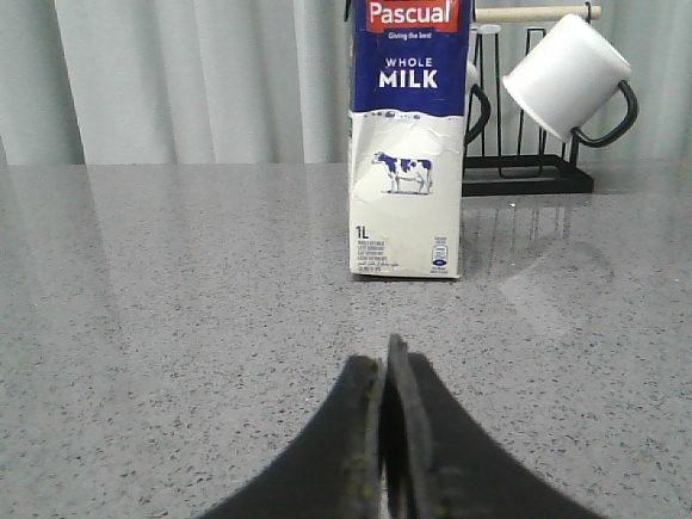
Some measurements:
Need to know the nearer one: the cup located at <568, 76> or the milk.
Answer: The milk.
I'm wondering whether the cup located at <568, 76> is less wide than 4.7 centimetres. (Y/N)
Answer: N.
